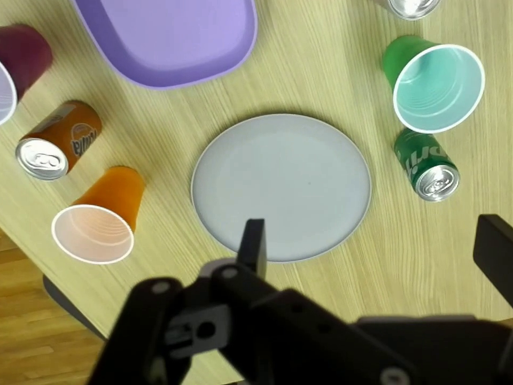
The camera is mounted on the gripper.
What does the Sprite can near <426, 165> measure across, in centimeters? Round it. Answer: 5 cm
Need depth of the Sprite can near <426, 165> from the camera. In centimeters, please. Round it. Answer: 46 cm
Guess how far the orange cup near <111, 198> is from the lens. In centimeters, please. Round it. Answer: 47 cm
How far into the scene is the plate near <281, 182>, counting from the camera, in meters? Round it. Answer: 0.58 m
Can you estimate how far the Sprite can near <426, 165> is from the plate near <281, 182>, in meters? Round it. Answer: 0.21 m
